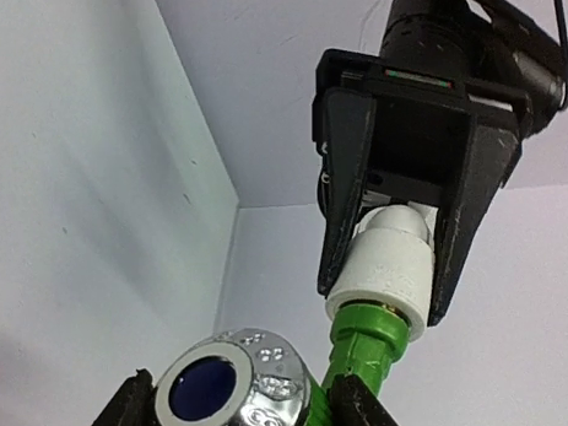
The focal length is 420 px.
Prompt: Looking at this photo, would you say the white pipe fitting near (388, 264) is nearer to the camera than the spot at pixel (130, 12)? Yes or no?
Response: yes

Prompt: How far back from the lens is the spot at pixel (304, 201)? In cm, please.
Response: 83.9 cm

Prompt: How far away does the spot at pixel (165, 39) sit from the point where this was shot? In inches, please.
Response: 21.0 in

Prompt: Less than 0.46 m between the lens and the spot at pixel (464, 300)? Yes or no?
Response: no

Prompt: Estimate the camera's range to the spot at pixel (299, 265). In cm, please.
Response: 75.9 cm

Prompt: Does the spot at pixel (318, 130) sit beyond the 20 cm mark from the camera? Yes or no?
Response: no

